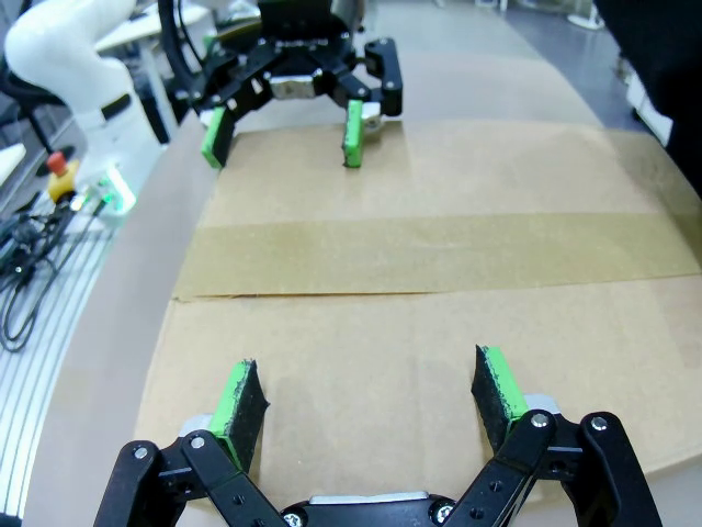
From the camera, how far is point (338, 305), in centimetres? 17.5 centimeters.
From the camera, how far is point (238, 472), in centimetres? 8.1 centimeters.
From the camera, how far is point (352, 479), in centimetres? 12.8 centimeters.
From the camera, how far is point (389, 168), in centimetres? 24.4 centimeters.
